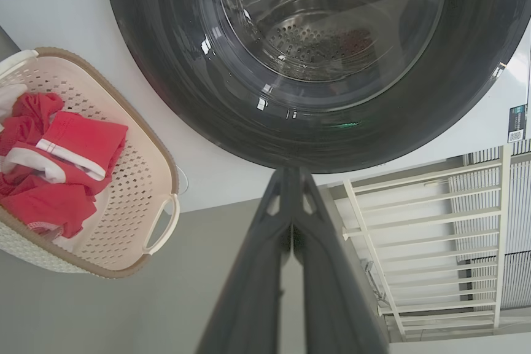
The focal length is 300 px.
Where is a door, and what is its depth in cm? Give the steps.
Location: (155, 64)
Opposite edges: (125, 42), (519, 42)
Size in the image = 519 - 125 = 394 px
Physical size ≈ 48.4 cm
Depth = focal length · physical size / size in the image = 300 · 48.4 / 394 = 36.9 cm
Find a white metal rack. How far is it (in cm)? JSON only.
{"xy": [426, 230], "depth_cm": 191.4}
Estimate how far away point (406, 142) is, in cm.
43.2
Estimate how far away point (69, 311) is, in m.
0.443
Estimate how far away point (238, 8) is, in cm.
42.0
